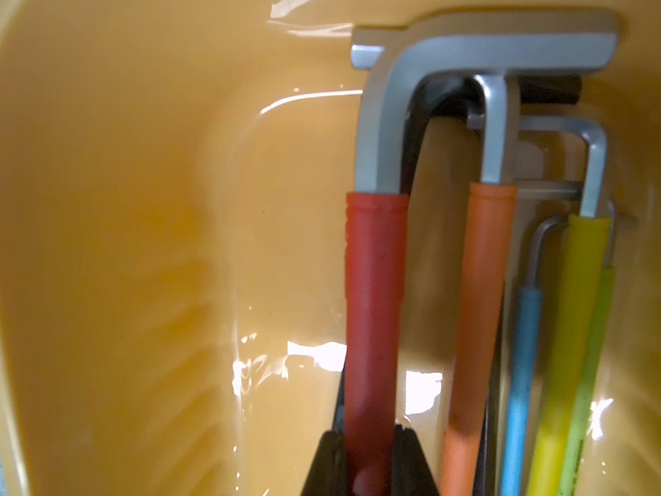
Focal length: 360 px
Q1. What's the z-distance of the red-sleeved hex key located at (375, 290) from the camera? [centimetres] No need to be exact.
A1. About 7 cm

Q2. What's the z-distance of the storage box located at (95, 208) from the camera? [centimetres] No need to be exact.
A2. About 8 cm

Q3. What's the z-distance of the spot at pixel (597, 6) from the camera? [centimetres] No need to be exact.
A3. About 6 cm

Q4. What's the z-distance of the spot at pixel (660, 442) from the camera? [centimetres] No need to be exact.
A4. About 9 cm

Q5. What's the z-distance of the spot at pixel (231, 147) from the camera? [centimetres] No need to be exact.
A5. About 11 cm

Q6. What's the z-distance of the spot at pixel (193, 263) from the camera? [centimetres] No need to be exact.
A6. About 12 cm

